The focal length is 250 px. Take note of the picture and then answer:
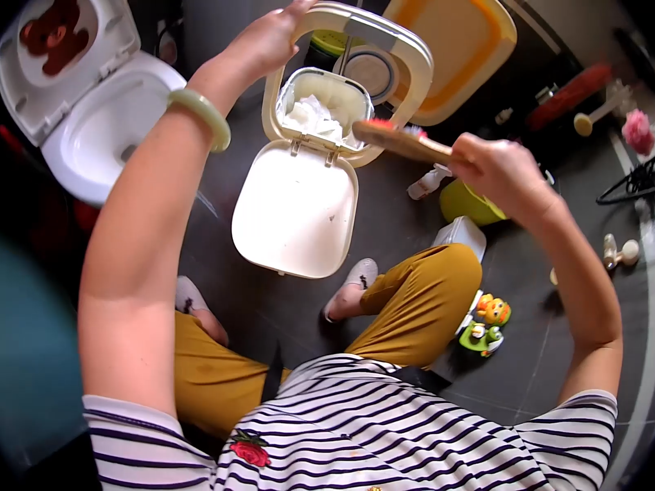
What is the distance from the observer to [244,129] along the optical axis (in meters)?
0.77

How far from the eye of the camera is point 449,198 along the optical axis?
38.79 inches

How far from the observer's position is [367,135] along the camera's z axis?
33.2 cm

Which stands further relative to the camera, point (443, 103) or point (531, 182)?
point (443, 103)

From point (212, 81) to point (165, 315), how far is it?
19.3 centimetres

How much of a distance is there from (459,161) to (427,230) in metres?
0.81

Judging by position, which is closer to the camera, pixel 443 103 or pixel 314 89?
pixel 314 89

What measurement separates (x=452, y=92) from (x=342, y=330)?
105.5 cm

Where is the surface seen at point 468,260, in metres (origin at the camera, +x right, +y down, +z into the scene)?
(0.281, 0.031, 0.446)

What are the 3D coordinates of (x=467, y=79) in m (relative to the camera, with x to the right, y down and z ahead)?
(0.591, -0.694, 0.761)

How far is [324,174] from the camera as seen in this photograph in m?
0.43

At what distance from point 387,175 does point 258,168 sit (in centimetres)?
71.6

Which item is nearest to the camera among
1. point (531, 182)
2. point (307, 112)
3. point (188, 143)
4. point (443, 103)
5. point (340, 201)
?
point (188, 143)

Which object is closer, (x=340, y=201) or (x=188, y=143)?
(x=188, y=143)

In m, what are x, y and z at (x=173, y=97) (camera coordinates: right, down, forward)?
(-0.127, -0.122, 0.151)

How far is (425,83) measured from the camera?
0.860 feet

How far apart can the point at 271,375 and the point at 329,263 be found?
236mm

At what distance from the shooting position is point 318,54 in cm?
90.7

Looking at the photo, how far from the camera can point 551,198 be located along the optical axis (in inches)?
7.00

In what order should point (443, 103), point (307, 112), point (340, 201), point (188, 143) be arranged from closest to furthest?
point (188, 143) → point (340, 201) → point (307, 112) → point (443, 103)

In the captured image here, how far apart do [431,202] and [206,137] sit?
99.1 cm

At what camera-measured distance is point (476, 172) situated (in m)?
0.24

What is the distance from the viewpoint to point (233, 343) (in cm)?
66.1
